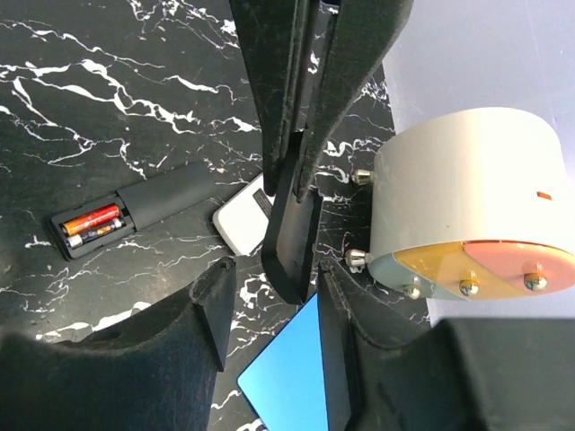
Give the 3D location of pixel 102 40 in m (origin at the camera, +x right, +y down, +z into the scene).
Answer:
(-0.166, -0.157, 0.352)

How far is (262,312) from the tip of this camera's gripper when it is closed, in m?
0.282

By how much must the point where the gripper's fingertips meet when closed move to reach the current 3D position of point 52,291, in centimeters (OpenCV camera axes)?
(-16.8, 3.7, 13.8)

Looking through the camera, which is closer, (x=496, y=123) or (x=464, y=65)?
(x=496, y=123)

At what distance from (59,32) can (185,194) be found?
169mm

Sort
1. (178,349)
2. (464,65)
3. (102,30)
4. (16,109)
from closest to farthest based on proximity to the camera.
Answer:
(178,349)
(16,109)
(102,30)
(464,65)

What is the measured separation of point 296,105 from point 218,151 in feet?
0.950

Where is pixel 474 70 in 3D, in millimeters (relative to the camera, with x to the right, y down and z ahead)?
(309, -239, 634)

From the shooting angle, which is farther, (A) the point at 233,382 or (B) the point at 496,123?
(B) the point at 496,123

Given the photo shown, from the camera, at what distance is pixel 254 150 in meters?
0.456

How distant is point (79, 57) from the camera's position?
335 millimetres

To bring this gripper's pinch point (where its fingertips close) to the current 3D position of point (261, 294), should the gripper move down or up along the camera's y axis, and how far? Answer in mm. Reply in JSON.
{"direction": "down", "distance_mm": 67}

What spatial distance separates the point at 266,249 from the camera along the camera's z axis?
0.408 feet

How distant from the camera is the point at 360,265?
1.750ft

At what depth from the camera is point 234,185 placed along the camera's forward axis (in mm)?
425

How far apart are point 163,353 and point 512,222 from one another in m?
0.394

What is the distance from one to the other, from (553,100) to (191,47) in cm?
51.3

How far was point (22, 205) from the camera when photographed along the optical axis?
0.284m

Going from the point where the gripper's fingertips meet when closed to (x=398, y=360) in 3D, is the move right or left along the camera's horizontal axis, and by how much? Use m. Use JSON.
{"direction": "right", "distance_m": 0.018}

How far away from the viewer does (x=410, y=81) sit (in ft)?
2.329

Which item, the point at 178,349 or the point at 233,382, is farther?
the point at 233,382

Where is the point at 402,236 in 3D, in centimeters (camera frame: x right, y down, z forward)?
(12.9, 2.4, 43.7)

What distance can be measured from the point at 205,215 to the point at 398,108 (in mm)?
482

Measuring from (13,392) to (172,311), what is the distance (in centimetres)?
5.6

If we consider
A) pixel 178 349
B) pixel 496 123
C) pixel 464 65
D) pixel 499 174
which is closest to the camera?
pixel 178 349

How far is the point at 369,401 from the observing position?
5.7 centimetres

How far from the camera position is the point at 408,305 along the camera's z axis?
623 mm
